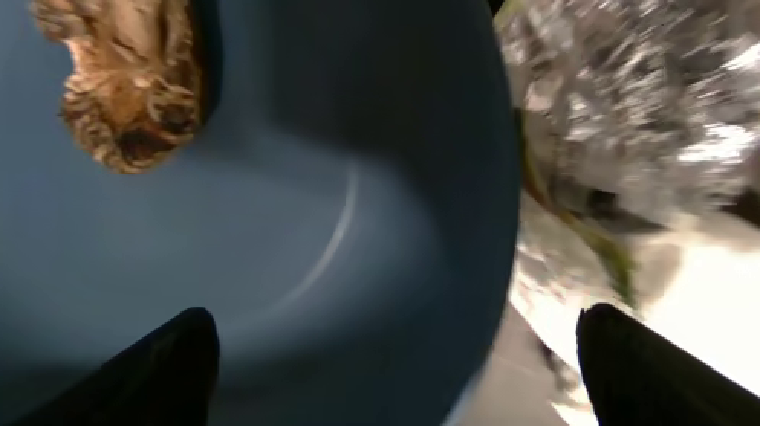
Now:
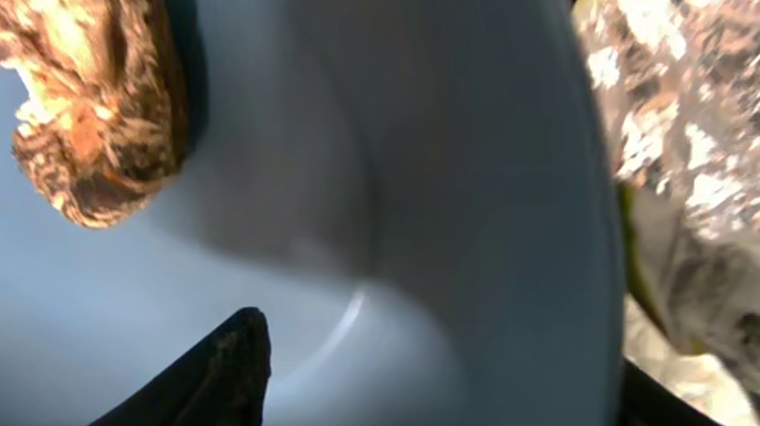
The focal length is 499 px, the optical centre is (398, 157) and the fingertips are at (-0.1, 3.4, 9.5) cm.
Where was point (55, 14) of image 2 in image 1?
[122, 2]
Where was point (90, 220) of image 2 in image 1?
[129, 167]
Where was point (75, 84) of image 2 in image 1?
[131, 57]
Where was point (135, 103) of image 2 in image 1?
[175, 72]
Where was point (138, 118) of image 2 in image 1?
[177, 84]
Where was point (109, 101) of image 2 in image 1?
[156, 71]
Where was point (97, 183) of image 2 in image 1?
[139, 136]
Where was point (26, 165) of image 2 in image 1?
[73, 124]
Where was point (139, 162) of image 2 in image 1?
[176, 119]
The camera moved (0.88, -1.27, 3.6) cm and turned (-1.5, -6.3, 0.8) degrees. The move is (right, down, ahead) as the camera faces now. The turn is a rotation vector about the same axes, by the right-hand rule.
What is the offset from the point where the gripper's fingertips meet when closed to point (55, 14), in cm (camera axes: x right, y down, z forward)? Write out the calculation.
In image 1: (122, 2)
Lens distortion: small
Without the rotation = (122, 2) rotated by (1.5, 6.3, -0.8) degrees = (186, -1)
Disparity in x = 186 - 55 = 131 px
Pixels from centre = 186 - 398 = -212 px
Depth = (focal length × move right - pixels from centre × move ahead) / disparity = (499 × 0.88 - (-212) × 3.6) / 131 = (439.12 - (-763.2)) / 131 = 1202.32 / 131 = 9.2 cm
Right of the camera = (x - centre x) × depth / focal length = (55 - 398) × 9.2 / 499 = -6.3 cm
Down from the camera = (y - centre y) × depth / focal length = (14 - 157) × 9.2 / 499 = -2.6 cm
Offset = (right, down, depth) - fingertips = (-6.3, -2.6, 9.2) - (-0.1, 3.4, 9.5) = (-6.2, -6.0, -0.3) cm
Between the fingers? no
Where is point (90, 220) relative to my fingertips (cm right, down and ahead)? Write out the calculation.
In image 1: (129, 167)
Lens distortion: small
Without the rotation = (129, 167) rotated by (1.5, 6.3, -0.8) degrees = (196, 157)
Disparity in x = 196 - 90 = 106 px
Pixels from centre = 196 - 398 = -202 px
Depth = (focal length × move right - pixels from centre × move ahead) / disparity = (499 × 0.88 - (-202) × 3.6) / 106 = (439.12 - (-727.2)) / 106 = 1166.32 / 106 = 11.0 cm
Right of the camera = (x - centre x) × depth / focal length = (90 - 398) × 11.0 / 499 = -6.8 cm
Down from the camera = (y - centre y) × depth / focal length = (220 - 157) × 11.0 / 499 = 1.4 cm
Offset = (right, down, depth) - fingertips = (-6.8, 1.4, 11.0) - (-0.1, 3.4, 9.5) = (-6.7, -2.0, 1.5) cm
Between the fingers? no
